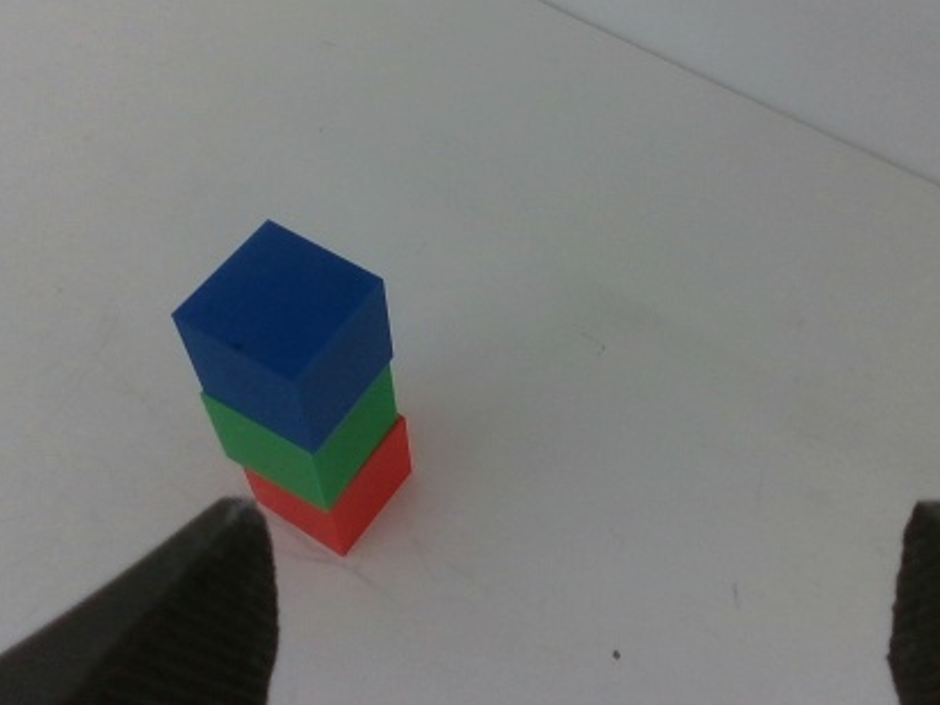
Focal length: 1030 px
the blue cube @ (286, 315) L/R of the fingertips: left
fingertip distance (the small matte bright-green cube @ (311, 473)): 28.6 cm
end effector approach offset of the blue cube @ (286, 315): 22.5 cm
